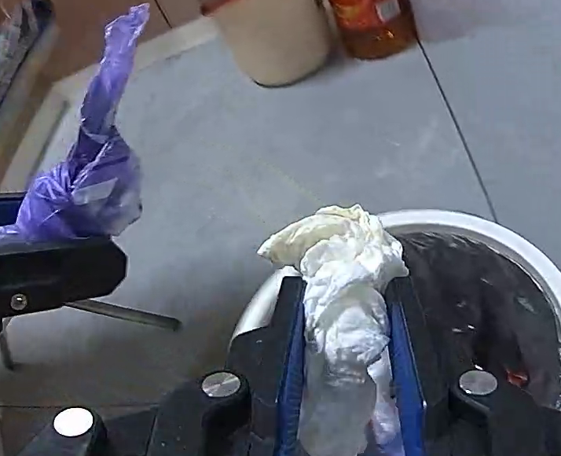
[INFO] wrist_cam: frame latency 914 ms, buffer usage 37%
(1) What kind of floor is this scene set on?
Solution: It is a grey tiled floor with thin dark seams.
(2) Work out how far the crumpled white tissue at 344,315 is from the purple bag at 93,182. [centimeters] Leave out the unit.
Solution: 8.9
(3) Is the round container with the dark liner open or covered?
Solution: Open at the top
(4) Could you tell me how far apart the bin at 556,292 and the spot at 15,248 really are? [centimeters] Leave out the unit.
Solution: 30.6
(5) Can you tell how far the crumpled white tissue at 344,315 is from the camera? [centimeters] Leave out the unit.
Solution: 10.8
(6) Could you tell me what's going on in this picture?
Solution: A gripper with blue-lined jaws holds a crumpled white item by a dark-lined bin, with a twisted purple bag off to the left.
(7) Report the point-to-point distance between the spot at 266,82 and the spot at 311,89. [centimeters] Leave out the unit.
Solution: 11.3
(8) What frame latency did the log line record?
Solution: The recorded frame latency was 914 ms.
